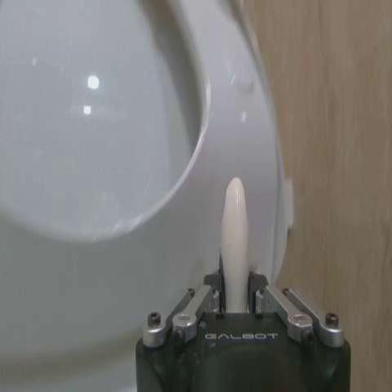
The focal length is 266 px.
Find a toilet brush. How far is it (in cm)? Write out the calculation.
Position in the image: (236, 236)
Edge pixels: (221, 246), (247, 245)
Apparent size = √((247 - 221)² + (246 - 245)²) = 26 px
Actual size ≈ 1.8 cm
Depth = focal length × actual size / apparent size = 266 × 1.8 / 26 = 18.4 cm
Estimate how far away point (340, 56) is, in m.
0.548
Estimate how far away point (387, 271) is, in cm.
46.0
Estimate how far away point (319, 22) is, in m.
0.592
